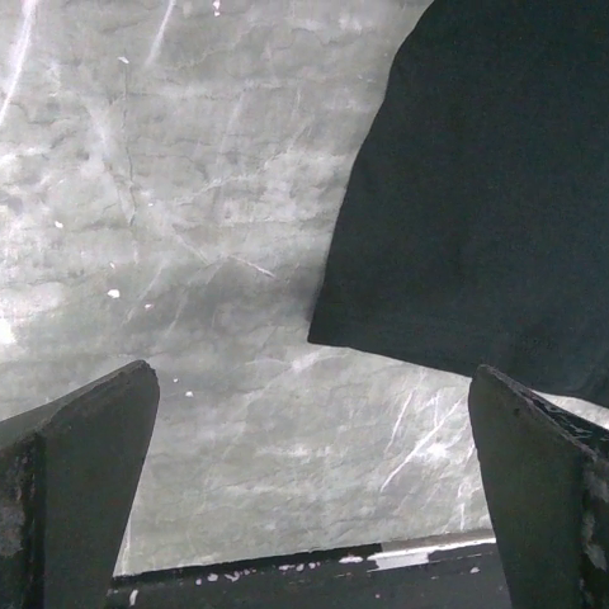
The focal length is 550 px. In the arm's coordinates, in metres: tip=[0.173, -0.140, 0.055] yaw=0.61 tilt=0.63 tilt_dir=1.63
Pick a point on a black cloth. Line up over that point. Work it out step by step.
Black cloth: at (604, 221)
Spot straight below the gripper: (267, 312)
Error right in the picture ≈ 0.138 m
Error up in the picture ≈ 0.024 m
Picture right, in the arm's axes = (cos(yaw), sin(yaw)) = (cos(0.61), sin(0.61)) = (0.820, 0.573)
Picture up, in the arm's axes = (-sin(yaw), cos(yaw)) = (-0.573, 0.820)
Move = error right × picture right + error up × picture up = 0.138 × (0.820, 0.573) + 0.024 × (-0.573, 0.820) = (0.099, 0.099) m
New position = tip + move = (0.173, -0.140) + (0.099, 0.099) = (0.272, -0.041) m
Distance to move = √(0.099² + 0.099²) = 0.140 m
Already lined up (within 0.02 m)? 0.140 ≥ 0.02, so no
